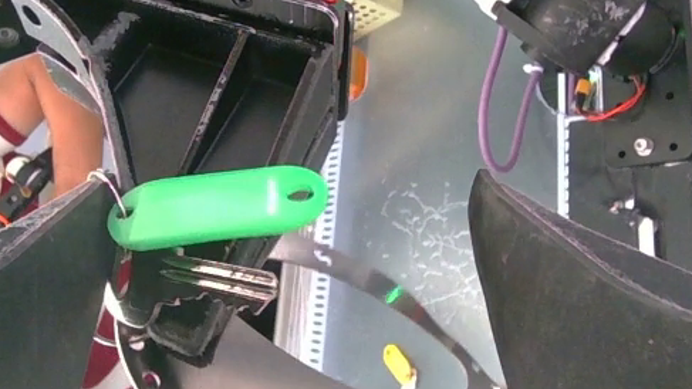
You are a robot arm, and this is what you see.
depth to the green tag: 11.7 centimeters
the green tag left-right offset: 0.6 centimeters left
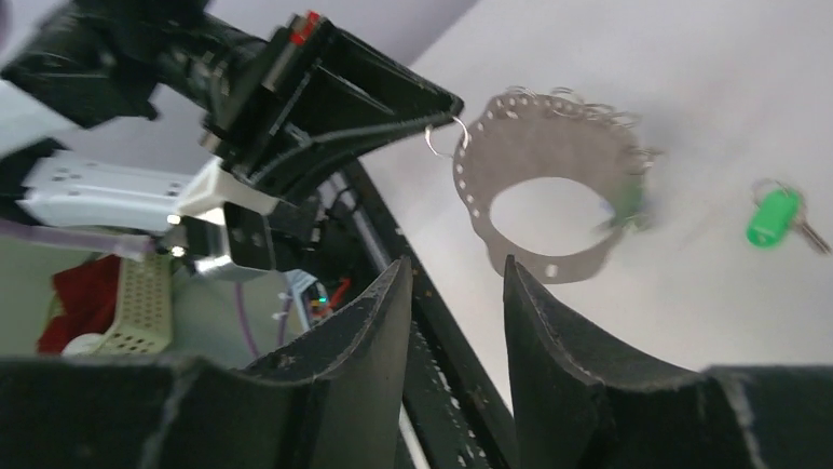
depth to the green key: 33.3 centimeters
the green key left-right offset: 22.5 centimeters right
